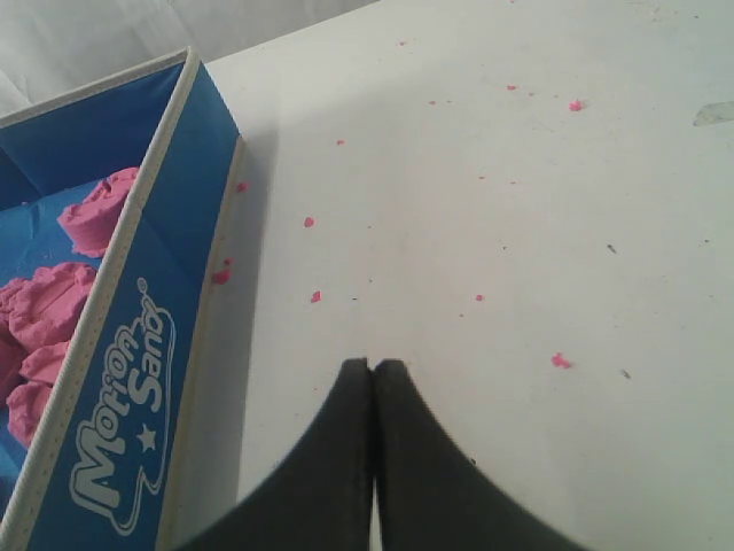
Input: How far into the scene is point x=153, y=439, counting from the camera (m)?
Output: approximately 0.258 meters
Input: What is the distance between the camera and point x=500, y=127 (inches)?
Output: approximately 16.0 inches
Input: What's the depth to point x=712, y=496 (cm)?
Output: approximately 20.2 centimeters
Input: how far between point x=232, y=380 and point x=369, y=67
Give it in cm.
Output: approximately 35.0 centimeters
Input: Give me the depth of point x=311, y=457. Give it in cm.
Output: approximately 7.9 centimeters
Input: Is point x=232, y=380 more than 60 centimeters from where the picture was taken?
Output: no
